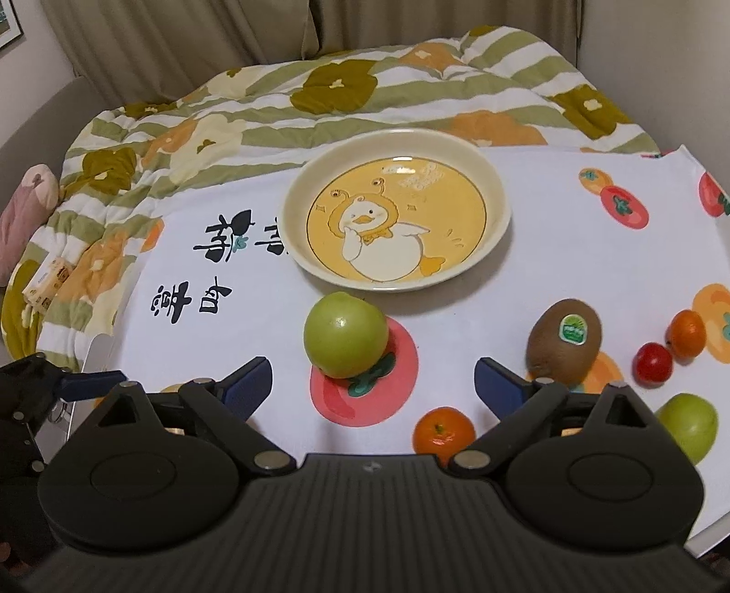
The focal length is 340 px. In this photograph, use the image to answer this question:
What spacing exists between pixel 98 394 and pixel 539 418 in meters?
0.245

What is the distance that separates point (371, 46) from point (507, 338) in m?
1.292

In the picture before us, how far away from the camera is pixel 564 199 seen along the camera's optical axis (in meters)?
0.295

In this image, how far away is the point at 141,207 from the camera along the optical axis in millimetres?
748

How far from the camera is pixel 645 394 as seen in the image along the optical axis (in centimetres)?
18.0

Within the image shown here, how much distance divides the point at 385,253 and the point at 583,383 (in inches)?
7.35

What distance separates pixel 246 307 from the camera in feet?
0.920

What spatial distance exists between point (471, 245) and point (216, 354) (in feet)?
0.754

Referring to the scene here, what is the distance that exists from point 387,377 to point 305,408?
0.201 ft

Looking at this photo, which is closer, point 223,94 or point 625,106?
point 625,106

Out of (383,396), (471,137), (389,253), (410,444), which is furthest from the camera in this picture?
(471,137)

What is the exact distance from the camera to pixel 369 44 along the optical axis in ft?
3.568

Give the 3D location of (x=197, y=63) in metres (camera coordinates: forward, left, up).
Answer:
(1.077, 0.727, 0.920)

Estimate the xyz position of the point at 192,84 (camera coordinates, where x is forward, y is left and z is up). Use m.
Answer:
(1.178, 0.791, 0.881)

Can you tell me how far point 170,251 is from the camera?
13.42 inches

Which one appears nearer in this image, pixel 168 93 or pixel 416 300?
pixel 416 300

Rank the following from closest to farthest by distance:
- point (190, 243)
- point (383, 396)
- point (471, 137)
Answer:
point (383, 396)
point (190, 243)
point (471, 137)

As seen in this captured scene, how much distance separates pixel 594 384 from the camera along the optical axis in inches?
7.71

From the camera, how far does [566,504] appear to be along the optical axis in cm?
4.0

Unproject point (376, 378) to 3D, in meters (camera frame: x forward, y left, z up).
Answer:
(0.229, -0.005, -0.067)

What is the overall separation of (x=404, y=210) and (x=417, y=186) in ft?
0.116

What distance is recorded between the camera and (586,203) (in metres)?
0.288
